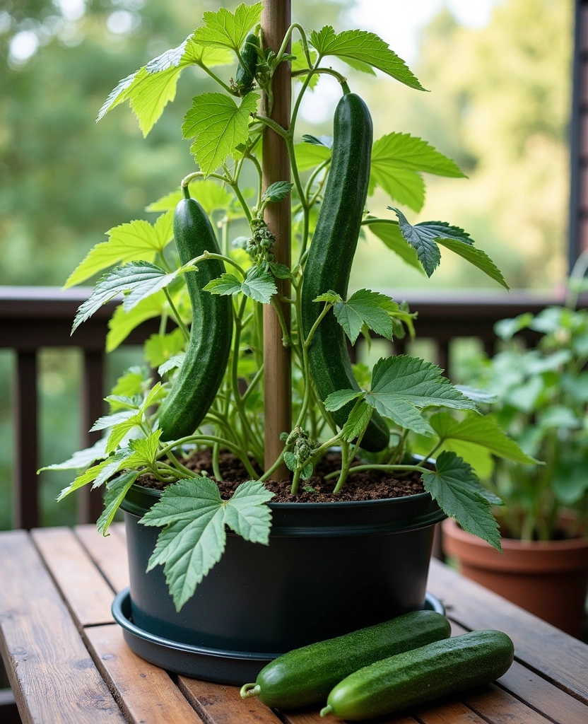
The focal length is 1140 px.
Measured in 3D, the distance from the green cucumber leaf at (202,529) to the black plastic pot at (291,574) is 110 mm.
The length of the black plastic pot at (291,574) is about 264 mm.
